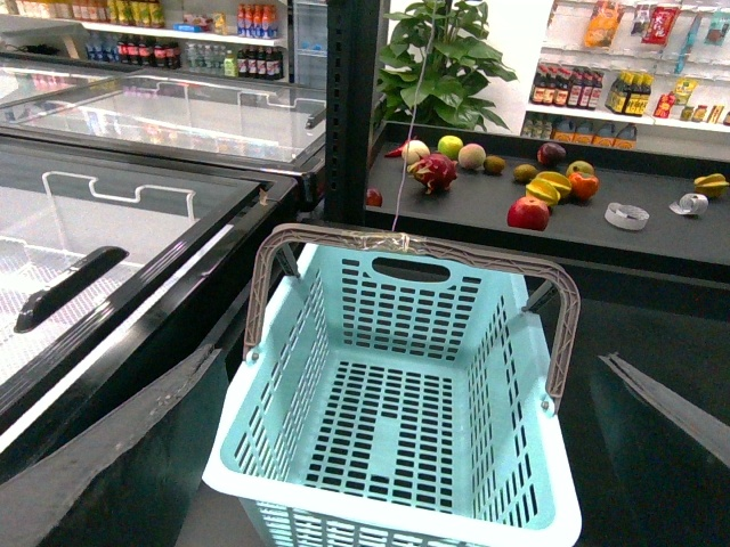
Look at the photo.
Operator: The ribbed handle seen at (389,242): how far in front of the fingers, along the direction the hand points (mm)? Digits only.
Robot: 278
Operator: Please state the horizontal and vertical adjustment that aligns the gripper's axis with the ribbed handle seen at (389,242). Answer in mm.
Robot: 12 right / 102 down
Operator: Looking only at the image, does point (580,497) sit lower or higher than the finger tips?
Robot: lower
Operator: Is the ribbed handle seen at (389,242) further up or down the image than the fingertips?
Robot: up
